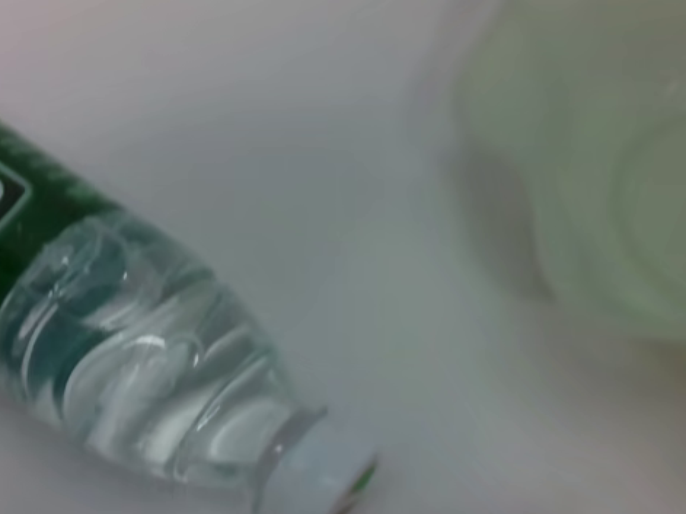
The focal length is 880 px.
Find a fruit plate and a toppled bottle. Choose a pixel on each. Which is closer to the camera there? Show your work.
Fruit plate: at (634, 166), depth: about 31.9 cm
Toppled bottle: at (80, 312), depth: about 22.3 cm
Comparison: 22.3 < 31.9
Closer: toppled bottle
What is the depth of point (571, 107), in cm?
31.5
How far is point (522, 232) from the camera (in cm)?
31.3
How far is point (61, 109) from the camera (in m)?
0.327
